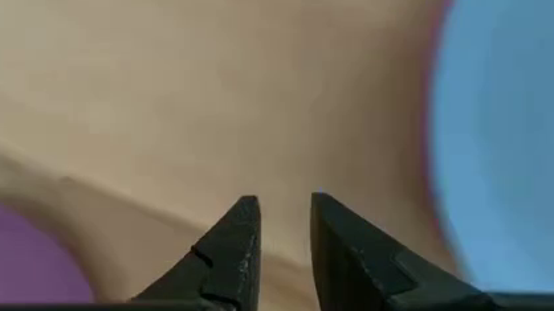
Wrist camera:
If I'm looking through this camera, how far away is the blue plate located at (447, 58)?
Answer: About 13.9 centimeters.
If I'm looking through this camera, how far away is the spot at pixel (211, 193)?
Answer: About 16.5 centimeters.
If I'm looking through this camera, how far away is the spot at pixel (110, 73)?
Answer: About 15.6 centimeters.
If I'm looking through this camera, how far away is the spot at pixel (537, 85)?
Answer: About 14.7 centimeters.
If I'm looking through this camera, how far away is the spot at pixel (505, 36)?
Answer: About 14.1 centimeters.
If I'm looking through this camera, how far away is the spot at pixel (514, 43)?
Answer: About 14.2 centimeters.
